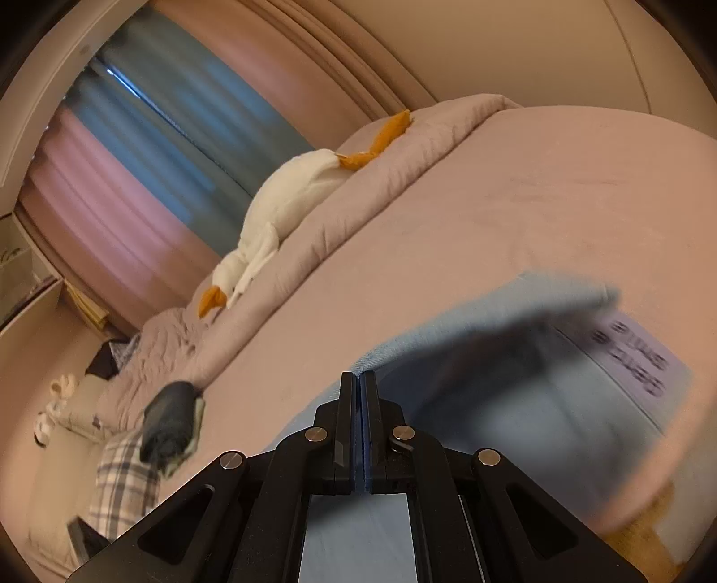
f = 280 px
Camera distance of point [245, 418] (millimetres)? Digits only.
461
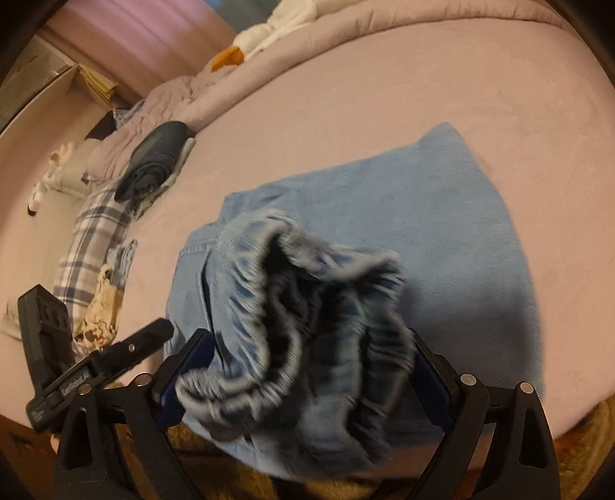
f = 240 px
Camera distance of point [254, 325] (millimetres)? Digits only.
75
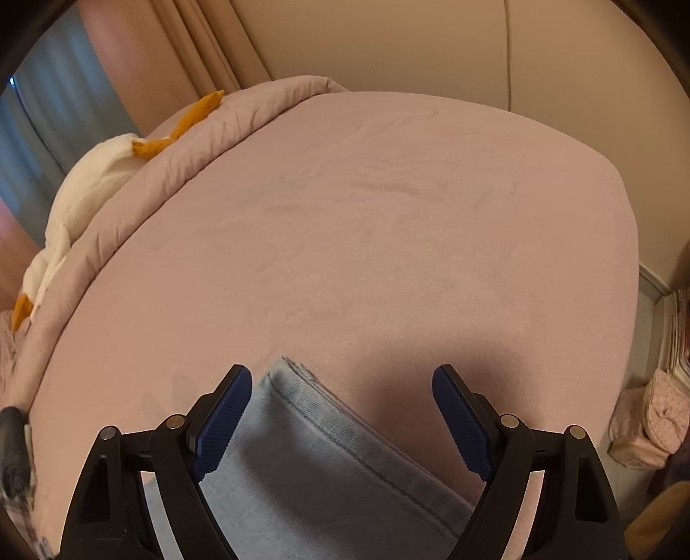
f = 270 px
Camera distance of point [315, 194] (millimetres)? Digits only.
252
